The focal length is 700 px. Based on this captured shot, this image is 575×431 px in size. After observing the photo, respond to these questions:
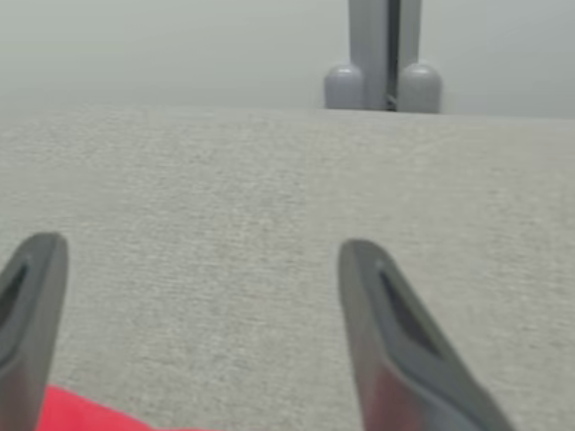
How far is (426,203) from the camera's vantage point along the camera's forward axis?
0.327m

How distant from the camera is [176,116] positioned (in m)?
0.430

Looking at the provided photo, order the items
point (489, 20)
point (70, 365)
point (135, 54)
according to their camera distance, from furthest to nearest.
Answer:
point (135, 54) → point (489, 20) → point (70, 365)

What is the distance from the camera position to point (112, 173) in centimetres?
36.7

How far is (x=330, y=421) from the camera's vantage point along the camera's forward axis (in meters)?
0.235

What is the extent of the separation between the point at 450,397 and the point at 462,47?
619 millimetres

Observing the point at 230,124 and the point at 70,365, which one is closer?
the point at 70,365

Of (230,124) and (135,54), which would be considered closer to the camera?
(230,124)

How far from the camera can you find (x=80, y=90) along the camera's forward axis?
0.771 m

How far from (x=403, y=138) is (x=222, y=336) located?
171 mm

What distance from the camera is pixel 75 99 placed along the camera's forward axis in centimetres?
78.5

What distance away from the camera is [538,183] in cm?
33.8

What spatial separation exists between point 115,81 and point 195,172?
0.436 m

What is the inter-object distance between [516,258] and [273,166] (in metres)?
0.128

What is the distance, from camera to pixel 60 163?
380 mm

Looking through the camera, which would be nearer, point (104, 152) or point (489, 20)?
point (104, 152)

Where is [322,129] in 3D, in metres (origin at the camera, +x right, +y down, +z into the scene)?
(0.019, -0.049, 0.399)

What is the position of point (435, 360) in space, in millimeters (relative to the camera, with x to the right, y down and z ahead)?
(17, 17, 84)

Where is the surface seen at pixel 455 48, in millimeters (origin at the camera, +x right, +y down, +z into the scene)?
(152, -154, 660)

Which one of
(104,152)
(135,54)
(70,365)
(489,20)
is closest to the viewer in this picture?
(70,365)

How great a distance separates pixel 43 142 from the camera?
41.0cm

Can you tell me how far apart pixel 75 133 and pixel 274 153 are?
12.9cm

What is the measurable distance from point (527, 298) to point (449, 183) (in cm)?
8.3
